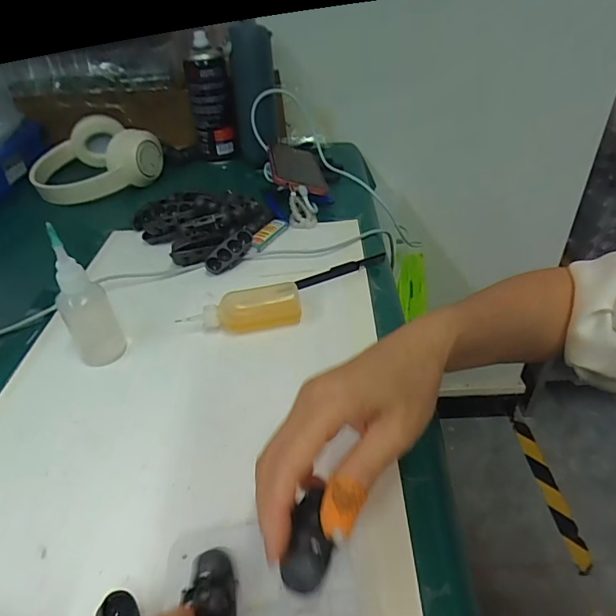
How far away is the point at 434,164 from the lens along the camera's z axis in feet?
2.813

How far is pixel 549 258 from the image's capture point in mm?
1307

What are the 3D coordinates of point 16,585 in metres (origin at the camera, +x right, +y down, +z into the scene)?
(-0.168, 0.160, 0.259)

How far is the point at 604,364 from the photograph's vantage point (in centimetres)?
32.8

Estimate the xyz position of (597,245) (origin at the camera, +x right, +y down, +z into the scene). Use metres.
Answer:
(0.604, -0.130, 0.938)

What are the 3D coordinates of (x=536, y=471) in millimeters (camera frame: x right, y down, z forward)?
(610, 438, 1201)

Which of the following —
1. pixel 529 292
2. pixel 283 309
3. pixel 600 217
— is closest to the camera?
pixel 529 292

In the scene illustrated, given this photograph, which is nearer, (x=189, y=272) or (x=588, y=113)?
(x=189, y=272)

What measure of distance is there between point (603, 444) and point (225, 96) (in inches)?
50.44

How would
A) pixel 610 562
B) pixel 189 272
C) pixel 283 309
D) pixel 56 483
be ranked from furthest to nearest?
pixel 610 562
pixel 189 272
pixel 283 309
pixel 56 483

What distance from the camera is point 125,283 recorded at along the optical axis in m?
0.475

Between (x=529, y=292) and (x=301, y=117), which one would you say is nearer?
(x=529, y=292)

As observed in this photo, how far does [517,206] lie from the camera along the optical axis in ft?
3.537

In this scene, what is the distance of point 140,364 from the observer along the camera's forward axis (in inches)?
15.42

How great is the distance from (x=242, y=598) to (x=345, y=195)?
580mm

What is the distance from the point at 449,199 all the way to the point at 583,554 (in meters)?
0.861

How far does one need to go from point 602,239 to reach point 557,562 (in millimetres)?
720

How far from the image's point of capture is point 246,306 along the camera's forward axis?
40.9 cm

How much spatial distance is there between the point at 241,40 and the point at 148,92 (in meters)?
0.165

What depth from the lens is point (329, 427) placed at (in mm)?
214

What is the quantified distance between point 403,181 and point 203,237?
0.555 metres

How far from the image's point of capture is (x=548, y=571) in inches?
39.07
